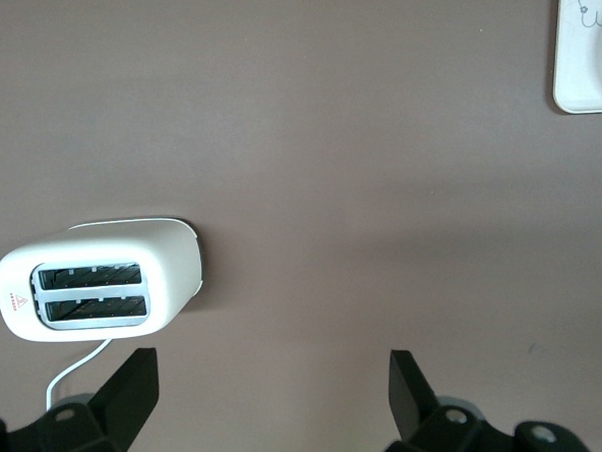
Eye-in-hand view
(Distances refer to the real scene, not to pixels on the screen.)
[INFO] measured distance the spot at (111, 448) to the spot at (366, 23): 62 cm
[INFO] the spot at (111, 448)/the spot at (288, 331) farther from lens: the spot at (288, 331)
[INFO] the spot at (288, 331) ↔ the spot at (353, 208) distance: 23 cm
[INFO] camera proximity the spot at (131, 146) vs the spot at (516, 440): the spot at (516, 440)
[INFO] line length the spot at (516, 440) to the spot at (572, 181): 64 cm
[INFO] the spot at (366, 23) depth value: 58 cm
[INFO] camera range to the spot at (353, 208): 62 cm
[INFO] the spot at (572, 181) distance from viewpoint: 61 cm
